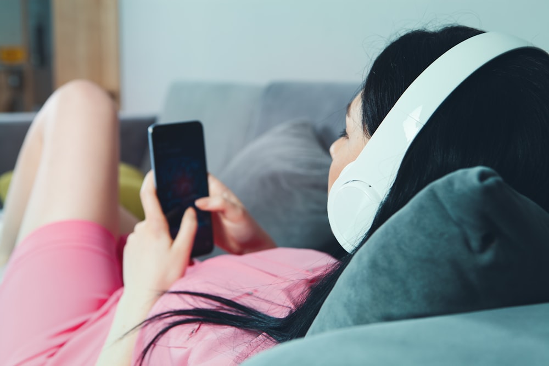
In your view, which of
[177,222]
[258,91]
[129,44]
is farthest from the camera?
[129,44]

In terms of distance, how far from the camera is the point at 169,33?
281 centimetres

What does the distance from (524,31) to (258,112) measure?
34.0 inches

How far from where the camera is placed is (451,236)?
0.32 meters

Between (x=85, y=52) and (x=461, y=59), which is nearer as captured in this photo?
(x=461, y=59)

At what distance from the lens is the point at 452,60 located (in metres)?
0.47

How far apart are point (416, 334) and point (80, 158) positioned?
891 mm

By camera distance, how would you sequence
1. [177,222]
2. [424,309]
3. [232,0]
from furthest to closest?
[232,0] > [177,222] > [424,309]

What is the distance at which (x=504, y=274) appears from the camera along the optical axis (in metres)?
0.33

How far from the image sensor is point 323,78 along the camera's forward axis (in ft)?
6.33

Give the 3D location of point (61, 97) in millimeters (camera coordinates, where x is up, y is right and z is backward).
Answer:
(190, -476, -1183)

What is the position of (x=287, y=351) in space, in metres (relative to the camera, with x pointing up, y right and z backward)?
(-0.09, 0.01, -0.29)

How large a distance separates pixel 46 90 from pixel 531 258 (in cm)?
408

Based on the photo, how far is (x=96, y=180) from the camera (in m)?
1.02

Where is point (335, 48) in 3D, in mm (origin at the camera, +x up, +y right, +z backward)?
(468, 211, -1841)

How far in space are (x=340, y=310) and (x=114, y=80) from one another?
333 centimetres

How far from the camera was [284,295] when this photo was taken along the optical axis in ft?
2.20

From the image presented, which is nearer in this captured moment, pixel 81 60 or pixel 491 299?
pixel 491 299

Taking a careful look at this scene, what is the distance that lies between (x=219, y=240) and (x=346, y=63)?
1.02 m

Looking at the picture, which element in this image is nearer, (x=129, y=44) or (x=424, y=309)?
(x=424, y=309)

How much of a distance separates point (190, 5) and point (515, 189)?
7.90 ft

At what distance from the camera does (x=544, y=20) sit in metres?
1.09

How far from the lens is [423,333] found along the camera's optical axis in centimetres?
30
